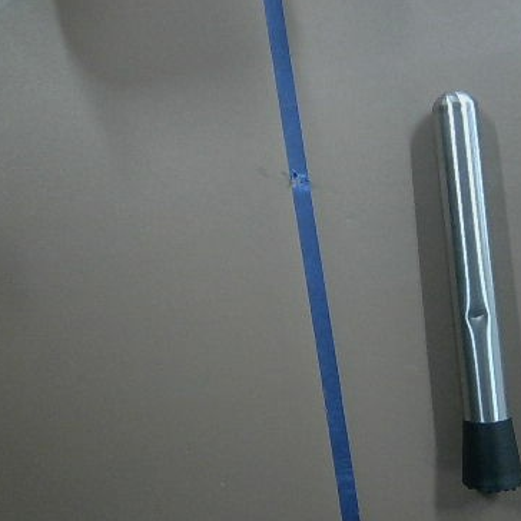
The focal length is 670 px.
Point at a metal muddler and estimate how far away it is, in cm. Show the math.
Position in the image: (491, 467)
Opposite edges: (463, 94), (494, 492)
Span in pixels = sqrt((494 - 463)^2 + (492 - 94)^2) = 399 px
True span: about 20.6 cm
Depth = focal length * true span / span in pixels = 670 * 20.6 / 399 = 34.6 cm
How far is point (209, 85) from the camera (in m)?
0.361
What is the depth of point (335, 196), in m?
0.363
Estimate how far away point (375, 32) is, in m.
0.362
